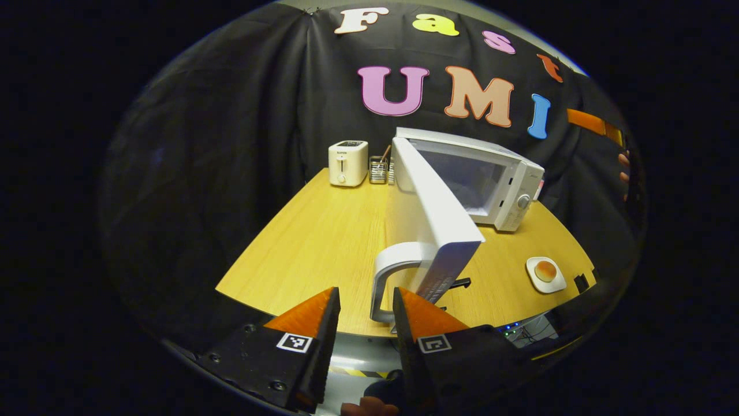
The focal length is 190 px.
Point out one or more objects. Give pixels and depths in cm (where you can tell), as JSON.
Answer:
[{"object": "wooden table", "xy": [312, 242], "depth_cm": 41.5}, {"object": "wire utensil holder", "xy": [378, 171]}, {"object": "white toaster", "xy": [348, 163], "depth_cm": 61.9}, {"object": "small white plate", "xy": [555, 283]}, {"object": "white microwave", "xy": [508, 185], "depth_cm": 38.3}]

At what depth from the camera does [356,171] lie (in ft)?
2.12

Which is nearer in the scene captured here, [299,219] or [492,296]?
[492,296]

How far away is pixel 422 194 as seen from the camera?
138mm

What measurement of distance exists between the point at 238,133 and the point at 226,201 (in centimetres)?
26.6

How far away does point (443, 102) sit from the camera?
2.050 feet

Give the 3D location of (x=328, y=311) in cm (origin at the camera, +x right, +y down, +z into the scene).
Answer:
(-2.5, 7.4, 10.1)

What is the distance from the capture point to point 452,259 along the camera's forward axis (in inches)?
3.85

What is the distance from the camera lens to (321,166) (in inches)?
35.93

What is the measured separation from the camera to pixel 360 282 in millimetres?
323

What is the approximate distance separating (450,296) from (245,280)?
15.98 inches

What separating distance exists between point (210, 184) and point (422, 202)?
58.0cm

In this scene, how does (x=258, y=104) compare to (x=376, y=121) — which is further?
(x=376, y=121)

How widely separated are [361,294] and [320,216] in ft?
0.94

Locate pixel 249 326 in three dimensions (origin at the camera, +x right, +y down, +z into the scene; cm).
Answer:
(-6.3, 7.0, 6.4)

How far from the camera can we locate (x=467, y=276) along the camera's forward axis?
32.8cm

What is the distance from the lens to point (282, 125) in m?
0.69

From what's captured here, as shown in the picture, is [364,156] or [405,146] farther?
[364,156]
